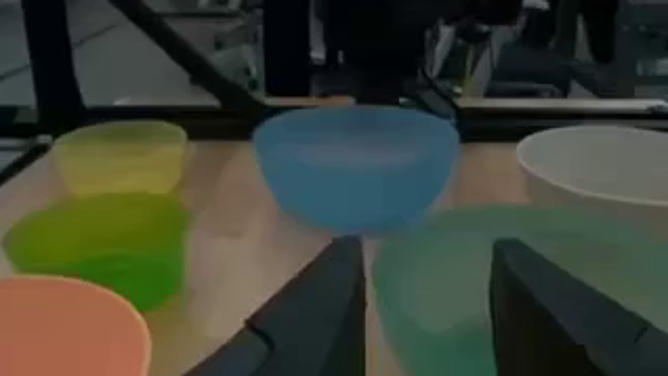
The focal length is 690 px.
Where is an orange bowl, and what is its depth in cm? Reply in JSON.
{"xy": [28, 339], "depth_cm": 34.3}
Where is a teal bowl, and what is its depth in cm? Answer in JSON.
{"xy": [435, 259], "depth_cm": 41.6}
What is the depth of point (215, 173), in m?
0.658
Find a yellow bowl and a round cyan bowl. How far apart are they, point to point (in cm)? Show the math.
Yellow bowl: at (118, 158), depth ≈ 65.7 cm
Round cyan bowl: at (383, 143), depth ≈ 62.7 cm
Gap in the image plane ≈ 25.4 cm
Depth gap = 65.7 − 62.7 = 3.0 cm
Distance = √(gap in the image plane² + depth gap²) = √(25.4² + 3.0²) = 25.6 cm
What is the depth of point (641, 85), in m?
2.181
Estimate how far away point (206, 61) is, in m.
0.730
